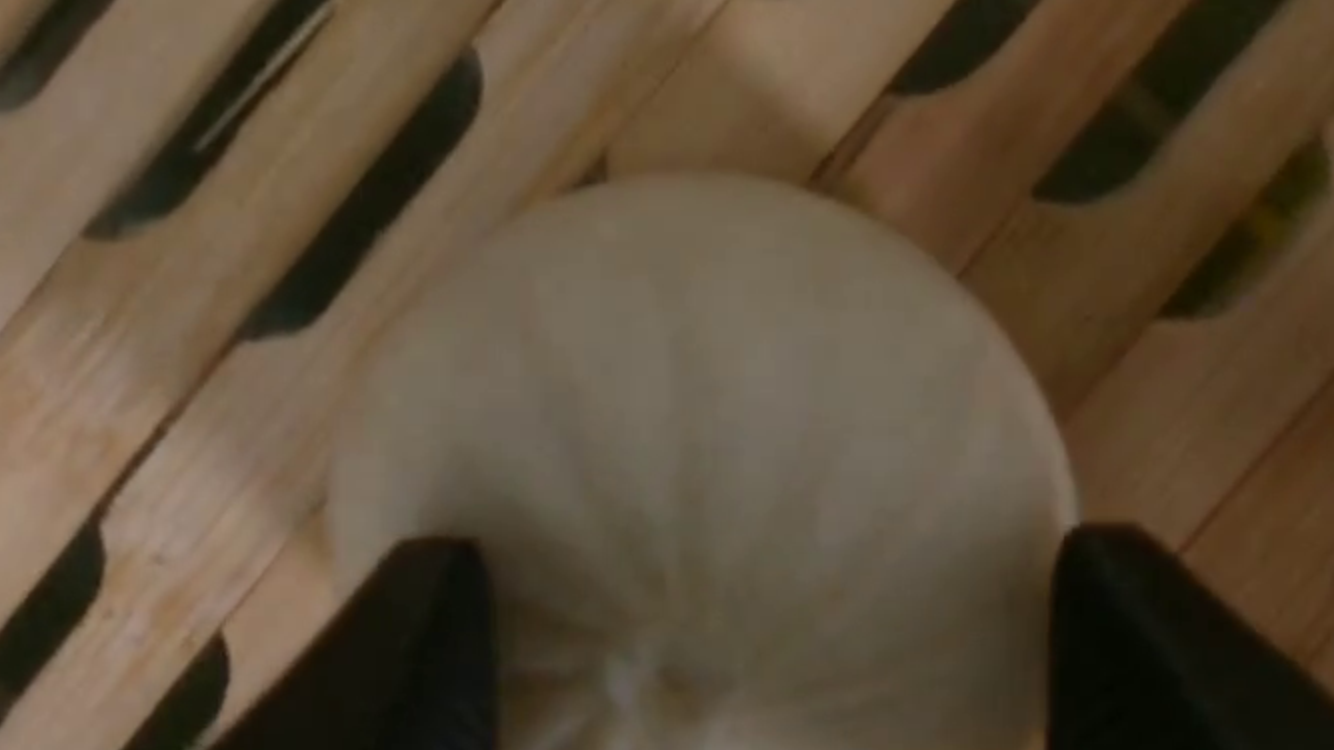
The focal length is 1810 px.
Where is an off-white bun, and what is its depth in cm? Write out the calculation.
Location: (697, 401)
Opposite edges: (504, 668), (1021, 363)
Span in pixels = sqrt((1021 - 504)**2 + (668 - 363)**2) = 600 px
True span ~ 3.9 cm
Depth = focal length * true span / span in pixels = 1810 * 3.9 / 600 = 11.8 cm
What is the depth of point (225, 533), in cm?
15.5
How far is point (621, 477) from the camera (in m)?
0.11
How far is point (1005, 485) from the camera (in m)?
0.12
